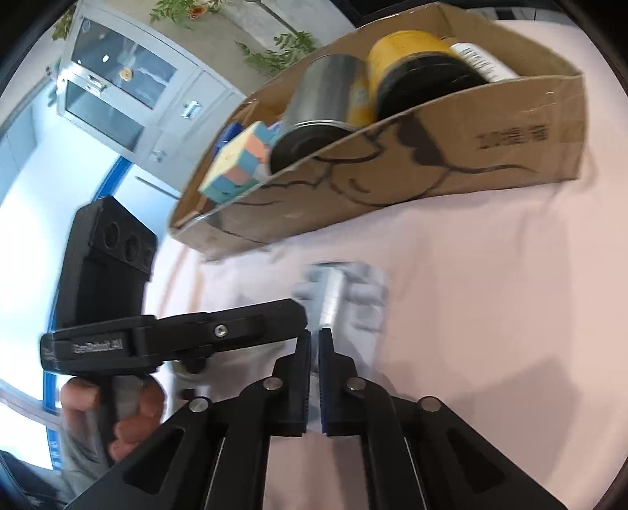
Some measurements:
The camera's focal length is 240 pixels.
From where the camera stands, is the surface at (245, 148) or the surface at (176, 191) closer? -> The surface at (245, 148)
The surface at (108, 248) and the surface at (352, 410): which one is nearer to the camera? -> The surface at (352, 410)
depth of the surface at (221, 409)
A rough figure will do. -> 69 mm
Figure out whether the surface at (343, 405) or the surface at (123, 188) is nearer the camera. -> The surface at (343, 405)
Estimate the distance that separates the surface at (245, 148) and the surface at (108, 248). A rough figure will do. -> 140 mm
